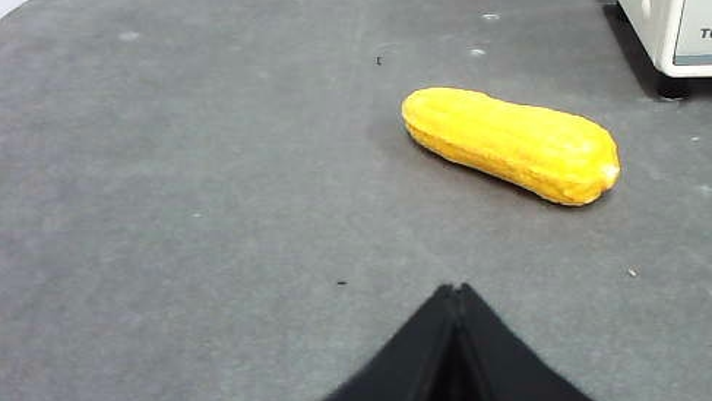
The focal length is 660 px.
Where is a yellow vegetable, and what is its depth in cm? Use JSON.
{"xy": [557, 155], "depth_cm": 32.7}
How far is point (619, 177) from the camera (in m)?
0.368
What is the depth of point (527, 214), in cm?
34.3
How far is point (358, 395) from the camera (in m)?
0.087
